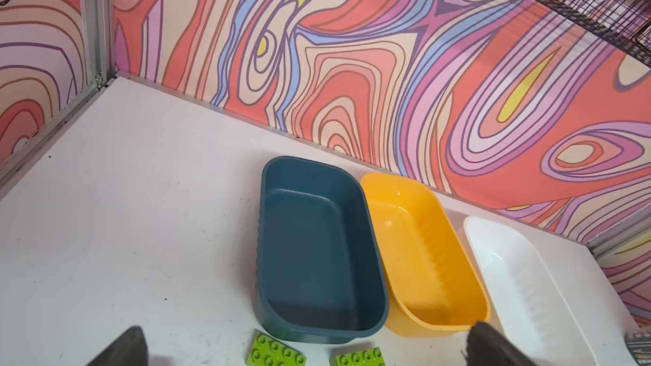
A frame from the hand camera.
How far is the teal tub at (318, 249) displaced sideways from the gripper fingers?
2.8 centimetres to the right

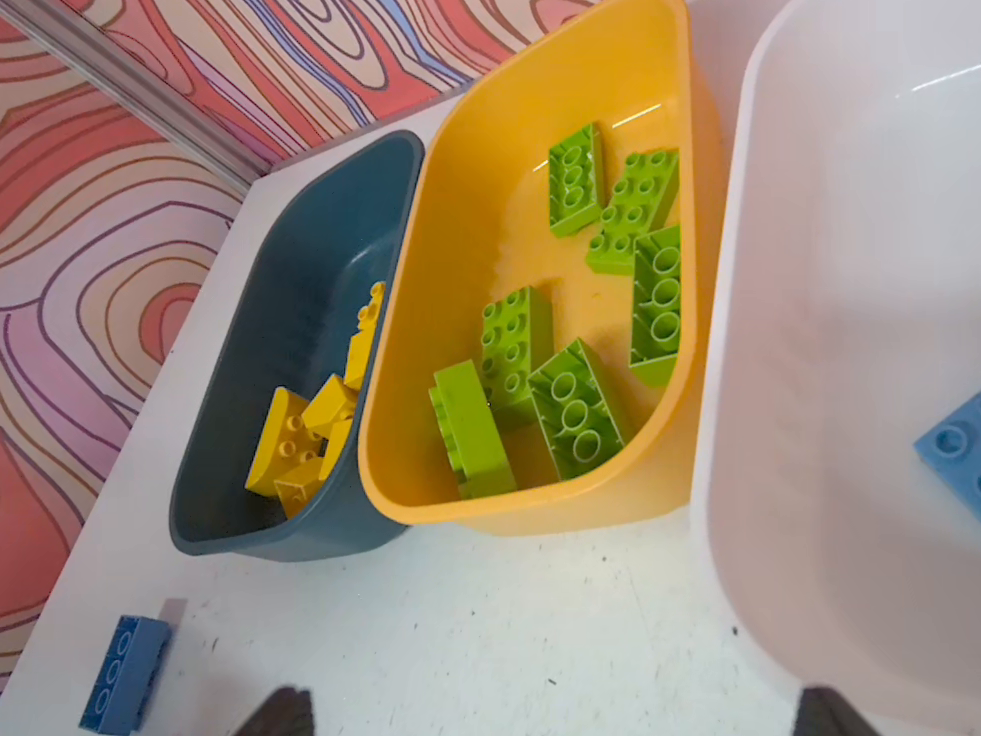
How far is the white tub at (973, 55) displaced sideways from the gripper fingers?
17.0 centimetres to the right

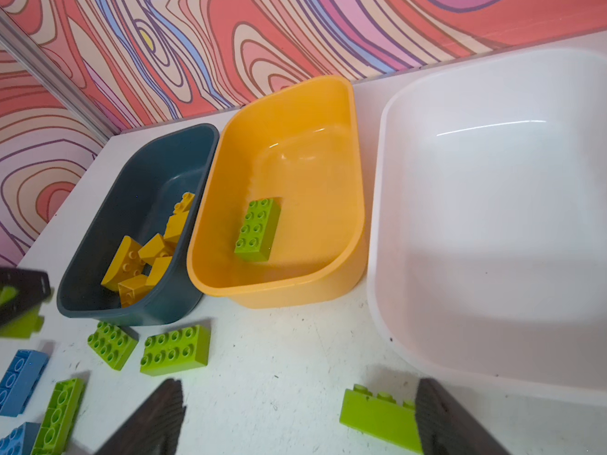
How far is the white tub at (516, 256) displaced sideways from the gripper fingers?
16.9 centimetres to the right

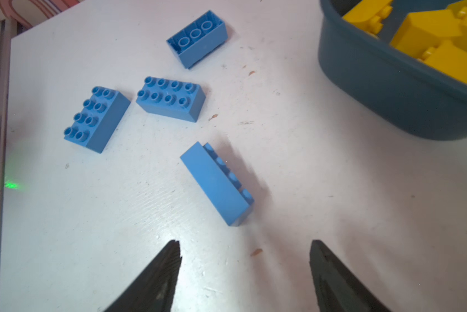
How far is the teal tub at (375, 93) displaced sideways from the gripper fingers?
10.6 centimetres to the right

